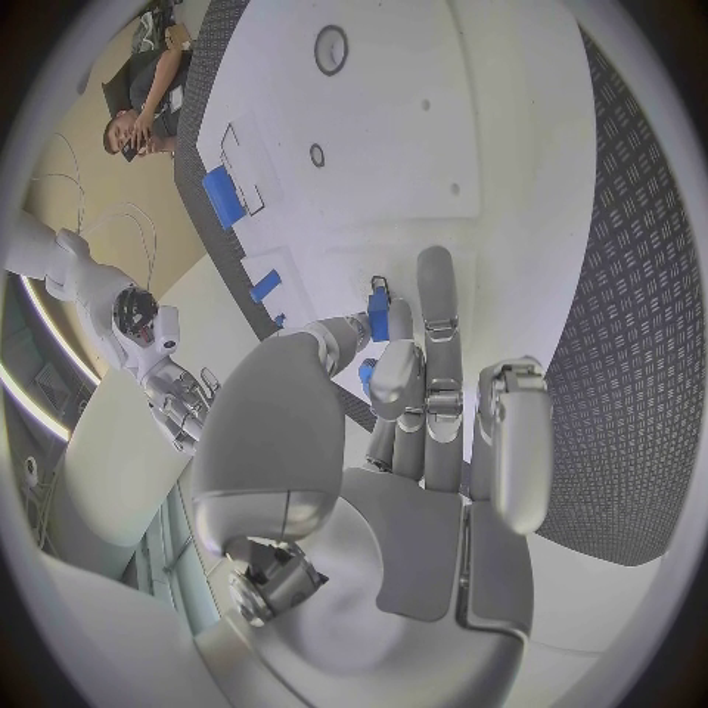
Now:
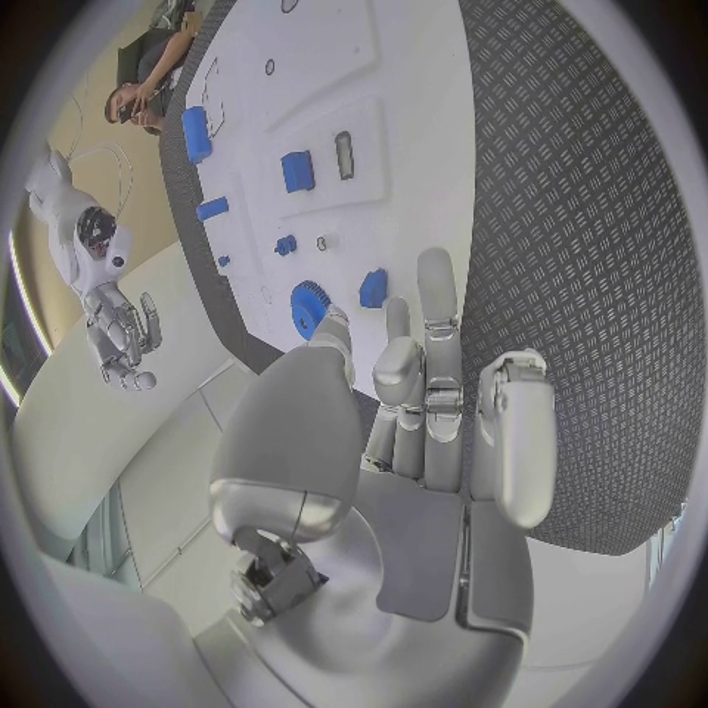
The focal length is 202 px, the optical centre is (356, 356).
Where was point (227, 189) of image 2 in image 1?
[276, 262]
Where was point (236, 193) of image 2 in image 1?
[288, 267]
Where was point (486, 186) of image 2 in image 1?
[558, 348]
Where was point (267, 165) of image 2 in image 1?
[326, 258]
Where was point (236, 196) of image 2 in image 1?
[288, 270]
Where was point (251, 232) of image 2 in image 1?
[309, 302]
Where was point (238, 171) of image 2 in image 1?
[285, 245]
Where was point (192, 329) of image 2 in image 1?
[234, 331]
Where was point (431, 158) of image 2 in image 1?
[516, 326]
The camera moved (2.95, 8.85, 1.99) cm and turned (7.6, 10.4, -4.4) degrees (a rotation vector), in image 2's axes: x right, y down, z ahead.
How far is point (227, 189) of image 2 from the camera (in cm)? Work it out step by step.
In image 1: (276, 262)
Lens distortion: too large to triangulate
Estimated depth: about 17.1 cm
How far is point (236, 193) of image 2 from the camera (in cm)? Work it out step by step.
In image 1: (288, 267)
Lens distortion: too large to triangulate
Estimated depth: about 17.0 cm
